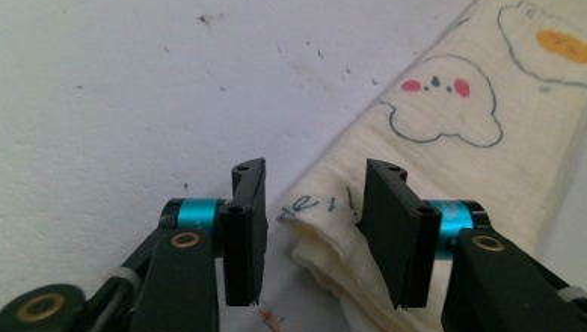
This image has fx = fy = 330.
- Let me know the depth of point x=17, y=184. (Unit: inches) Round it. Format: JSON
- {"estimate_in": 4}
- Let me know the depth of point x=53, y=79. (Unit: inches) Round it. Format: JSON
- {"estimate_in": 5}
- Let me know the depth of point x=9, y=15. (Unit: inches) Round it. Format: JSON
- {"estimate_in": 5}
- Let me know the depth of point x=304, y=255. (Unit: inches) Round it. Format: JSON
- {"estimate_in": 4}
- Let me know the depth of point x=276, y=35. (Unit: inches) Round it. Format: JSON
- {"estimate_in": 7}
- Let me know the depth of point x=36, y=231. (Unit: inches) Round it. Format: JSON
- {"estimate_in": 4}
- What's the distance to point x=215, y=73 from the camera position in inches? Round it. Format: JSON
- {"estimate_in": 6}
